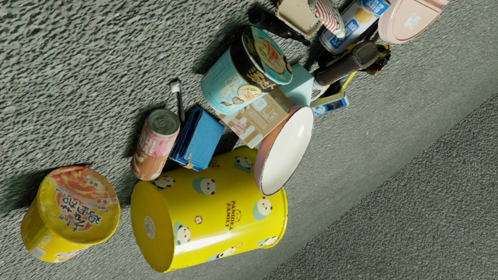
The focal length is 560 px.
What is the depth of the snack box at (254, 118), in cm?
98.6
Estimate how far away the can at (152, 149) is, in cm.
95.1
